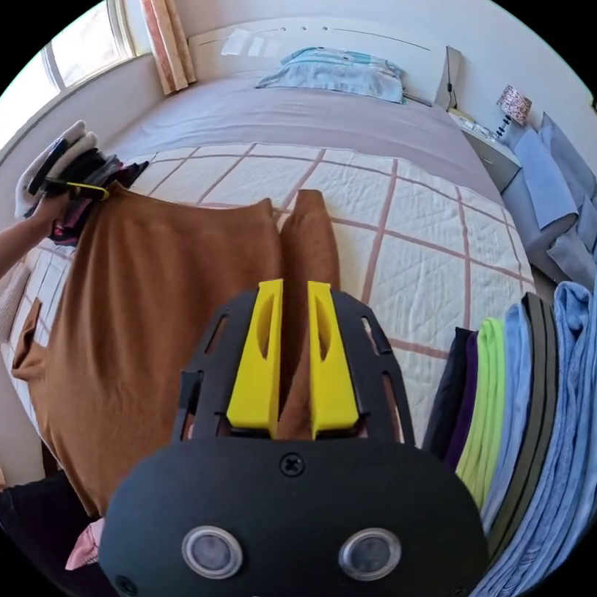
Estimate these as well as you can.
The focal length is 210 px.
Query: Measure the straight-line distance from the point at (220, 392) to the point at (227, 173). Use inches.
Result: That's roughly 17.9 inches.
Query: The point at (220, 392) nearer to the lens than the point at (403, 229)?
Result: Yes
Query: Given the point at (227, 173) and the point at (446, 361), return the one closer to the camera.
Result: It looks like the point at (446, 361) is nearer.
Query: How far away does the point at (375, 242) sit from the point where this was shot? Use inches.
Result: Roughly 11.8 inches.
